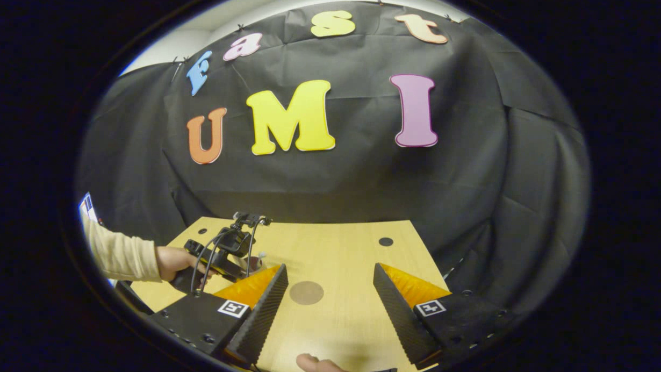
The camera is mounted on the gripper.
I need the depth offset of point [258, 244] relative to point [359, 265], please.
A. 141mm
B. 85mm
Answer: A
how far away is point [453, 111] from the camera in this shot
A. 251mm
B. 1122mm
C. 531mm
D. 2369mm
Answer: C
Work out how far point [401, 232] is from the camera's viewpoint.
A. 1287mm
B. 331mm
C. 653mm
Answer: C
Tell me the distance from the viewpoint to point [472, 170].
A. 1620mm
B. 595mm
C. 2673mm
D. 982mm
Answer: B
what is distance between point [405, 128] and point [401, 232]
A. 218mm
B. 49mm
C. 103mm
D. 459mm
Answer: D
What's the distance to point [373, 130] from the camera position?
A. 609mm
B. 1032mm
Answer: A
